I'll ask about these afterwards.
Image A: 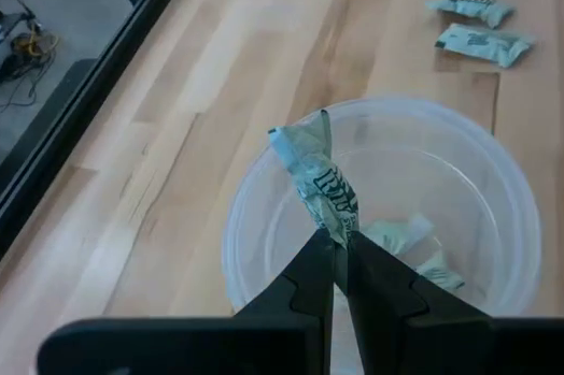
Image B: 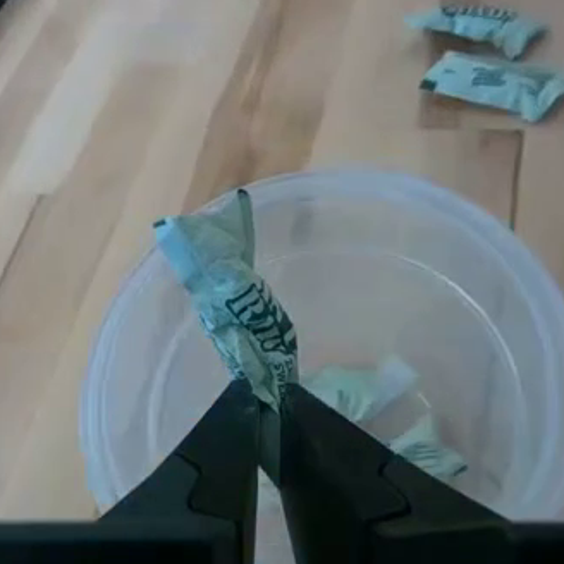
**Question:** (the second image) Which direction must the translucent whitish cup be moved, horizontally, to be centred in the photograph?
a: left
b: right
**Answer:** a

